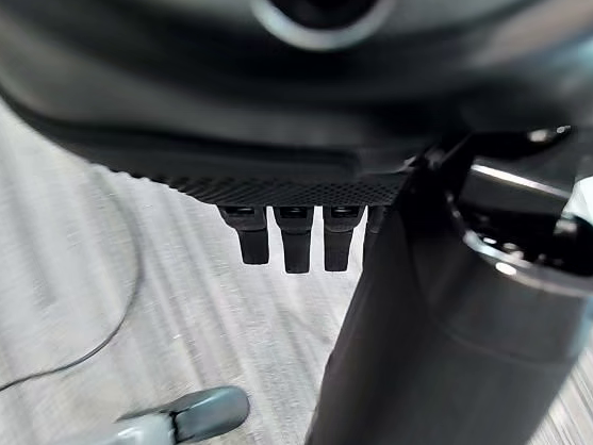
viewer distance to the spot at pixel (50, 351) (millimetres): 557
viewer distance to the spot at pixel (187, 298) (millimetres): 593
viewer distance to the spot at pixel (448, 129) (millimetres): 53
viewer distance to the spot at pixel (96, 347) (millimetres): 562
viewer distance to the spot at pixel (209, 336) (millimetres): 575
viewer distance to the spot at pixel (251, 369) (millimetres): 566
